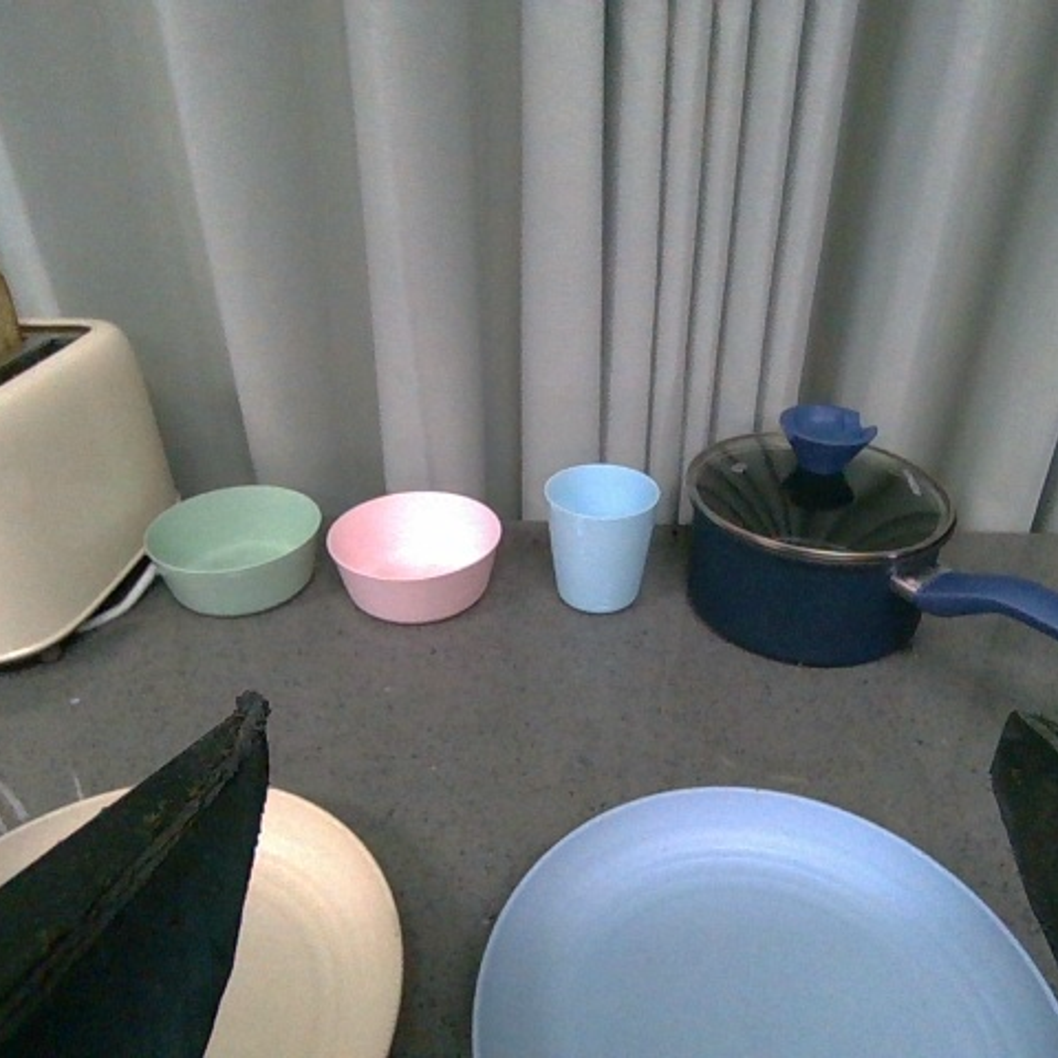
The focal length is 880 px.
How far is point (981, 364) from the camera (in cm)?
64.8
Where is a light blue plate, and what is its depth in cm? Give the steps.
Pixel: (772, 937)
Endpoints: (497, 922), (1001, 922)
Span in pixels = 1001 - 497 = 504 px
Actual span ≈ 21.1 cm
Distance from the camera = focal length * actual span / span in pixels = 880 * 21.1 / 504 = 36.8 cm
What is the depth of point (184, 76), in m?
0.520
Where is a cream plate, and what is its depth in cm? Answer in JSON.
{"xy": [320, 937], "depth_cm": 36.5}
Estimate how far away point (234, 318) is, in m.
0.607
